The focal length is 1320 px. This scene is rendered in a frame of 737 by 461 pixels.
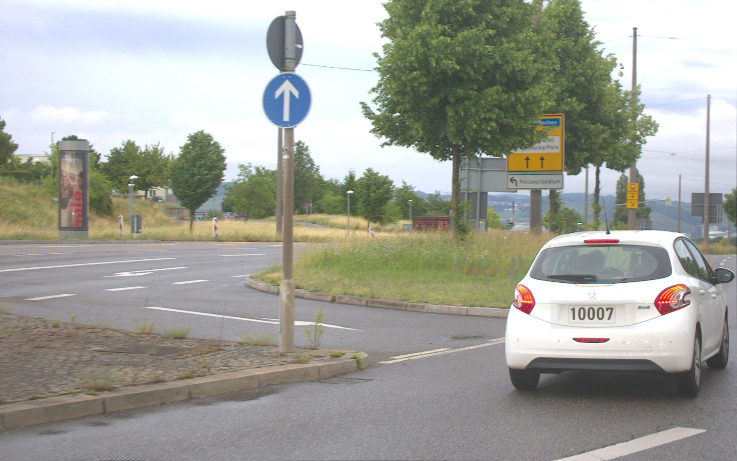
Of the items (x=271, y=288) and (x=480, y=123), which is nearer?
(x=271, y=288)

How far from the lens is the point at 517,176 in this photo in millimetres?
45377

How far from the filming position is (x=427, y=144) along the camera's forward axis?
1385 inches

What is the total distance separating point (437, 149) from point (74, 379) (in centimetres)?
2677

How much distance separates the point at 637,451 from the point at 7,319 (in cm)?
1064

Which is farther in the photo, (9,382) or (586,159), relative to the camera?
(586,159)

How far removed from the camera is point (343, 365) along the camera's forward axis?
13.3 meters

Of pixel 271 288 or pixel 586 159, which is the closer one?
pixel 271 288

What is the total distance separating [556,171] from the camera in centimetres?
4104

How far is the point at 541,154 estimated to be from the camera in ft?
135

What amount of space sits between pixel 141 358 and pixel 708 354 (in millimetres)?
5511

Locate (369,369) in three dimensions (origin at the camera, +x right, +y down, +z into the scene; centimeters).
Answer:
(4, 149, 1368)

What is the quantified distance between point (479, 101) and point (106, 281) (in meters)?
11.2

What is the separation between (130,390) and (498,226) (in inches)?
1100

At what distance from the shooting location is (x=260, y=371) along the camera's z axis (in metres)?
12.6

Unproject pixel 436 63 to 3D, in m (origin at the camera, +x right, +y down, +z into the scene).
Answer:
(1.80, -4.14, 33.76)

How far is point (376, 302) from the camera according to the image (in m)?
23.7

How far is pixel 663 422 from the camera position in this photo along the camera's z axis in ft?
34.2

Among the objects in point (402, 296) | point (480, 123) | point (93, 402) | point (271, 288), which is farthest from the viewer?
point (480, 123)

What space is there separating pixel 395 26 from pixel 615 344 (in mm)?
26531

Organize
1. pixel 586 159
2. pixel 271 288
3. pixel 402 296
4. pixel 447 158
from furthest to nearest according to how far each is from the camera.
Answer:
pixel 586 159 → pixel 447 158 → pixel 271 288 → pixel 402 296

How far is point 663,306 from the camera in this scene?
10781 millimetres

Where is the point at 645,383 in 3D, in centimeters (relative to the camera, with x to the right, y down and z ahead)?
(242, 135, 1138)
